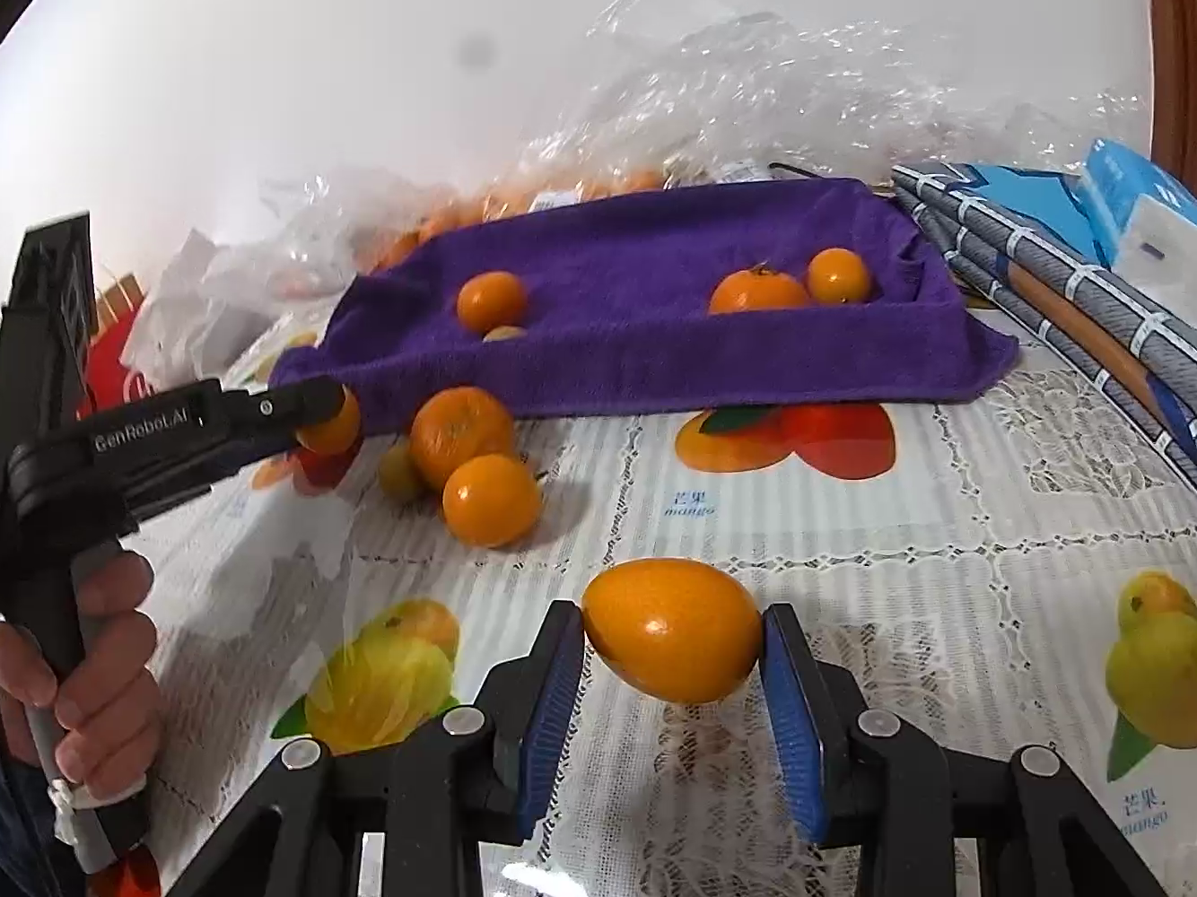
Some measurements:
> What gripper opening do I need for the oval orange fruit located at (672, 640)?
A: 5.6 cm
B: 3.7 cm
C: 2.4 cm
B
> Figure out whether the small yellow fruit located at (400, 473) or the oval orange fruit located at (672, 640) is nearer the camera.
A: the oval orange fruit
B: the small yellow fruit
A
